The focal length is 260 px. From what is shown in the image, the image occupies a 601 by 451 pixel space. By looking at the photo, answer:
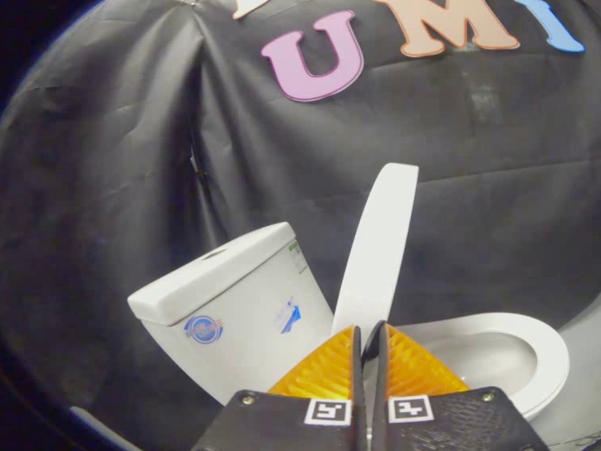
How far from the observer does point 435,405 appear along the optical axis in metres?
0.055

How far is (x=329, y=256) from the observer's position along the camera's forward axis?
752mm

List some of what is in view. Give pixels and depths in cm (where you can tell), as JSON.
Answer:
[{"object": "open bowl", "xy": [490, 355]}, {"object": "white tank", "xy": [235, 307], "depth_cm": 30.1}, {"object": "black cloth wall", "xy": [490, 172], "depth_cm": 48.0}, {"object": "toilet lid", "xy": [376, 243]}, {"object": "white seat ring", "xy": [546, 347]}, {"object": "small square black-and-white marker", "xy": [328, 412], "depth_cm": 6.1}]

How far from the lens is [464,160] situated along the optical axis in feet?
1.653

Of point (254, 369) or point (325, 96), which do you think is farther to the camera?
point (325, 96)

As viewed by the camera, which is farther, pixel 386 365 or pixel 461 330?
pixel 461 330

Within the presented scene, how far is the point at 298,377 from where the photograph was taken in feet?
0.296

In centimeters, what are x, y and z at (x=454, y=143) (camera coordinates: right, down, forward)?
(34.4, -22.7, 50.3)

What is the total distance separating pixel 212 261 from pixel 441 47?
0.698m

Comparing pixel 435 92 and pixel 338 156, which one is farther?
pixel 338 156

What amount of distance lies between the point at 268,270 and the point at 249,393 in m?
0.308

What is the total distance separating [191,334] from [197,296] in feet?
0.156

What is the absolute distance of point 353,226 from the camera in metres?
0.686

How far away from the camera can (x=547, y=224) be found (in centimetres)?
43.3

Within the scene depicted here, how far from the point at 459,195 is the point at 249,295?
522 millimetres

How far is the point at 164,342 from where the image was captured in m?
0.254

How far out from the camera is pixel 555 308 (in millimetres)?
470

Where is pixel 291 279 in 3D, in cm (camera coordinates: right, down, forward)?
(-1.7, 10.3, 43.1)
